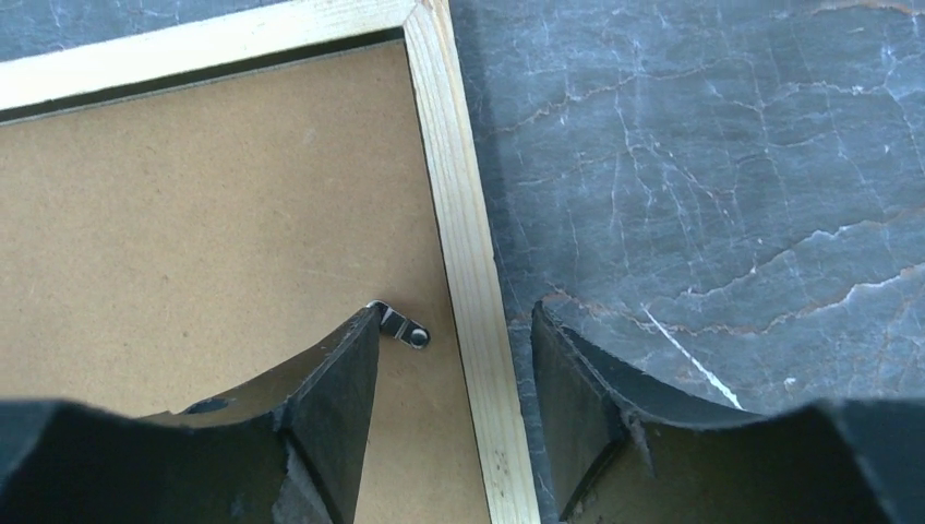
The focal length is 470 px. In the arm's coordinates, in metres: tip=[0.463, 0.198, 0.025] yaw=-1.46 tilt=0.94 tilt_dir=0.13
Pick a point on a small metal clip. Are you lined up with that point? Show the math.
Small metal clip: pixel (396, 324)
Where the gripper would land if lowered straight down: (455, 316)
Error right in the picture ≈ -0.018 m
Error up in the picture ≈ -0.003 m
Picture right, in the arm's axes = (cos(yaw), sin(yaw)) = (cos(-1.46), sin(-1.46)) = (0.111, -0.994)
Picture up, in the arm's axes = (-sin(yaw), cos(yaw)) = (0.994, 0.111)
Move = error right × picture right + error up × picture up = -0.018 × (0.111, -0.994) + (-0.003) × (0.994, 0.111) = (-0.005, 0.018) m
Goal = tip + move = (0.463, 0.198) + (-0.005, 0.018) = (0.458, 0.216) m
Distance to move = √((-0.005)² + 0.018²) = 0.019 m
Lined up (within 0.02 m)? 0.019 < 0.02, so yes
